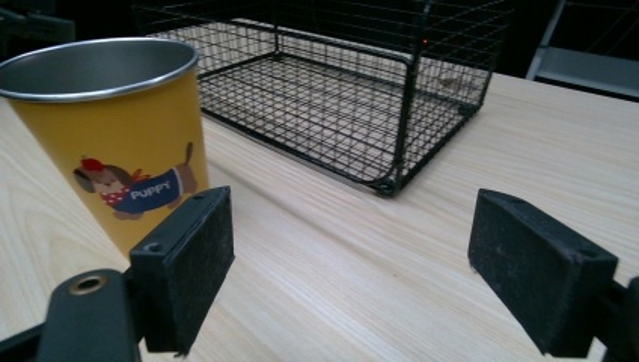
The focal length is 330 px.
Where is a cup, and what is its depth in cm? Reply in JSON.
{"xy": [100, 94], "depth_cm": 12.3}
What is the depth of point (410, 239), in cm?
21.8
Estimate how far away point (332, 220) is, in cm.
23.0
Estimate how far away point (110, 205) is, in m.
0.160
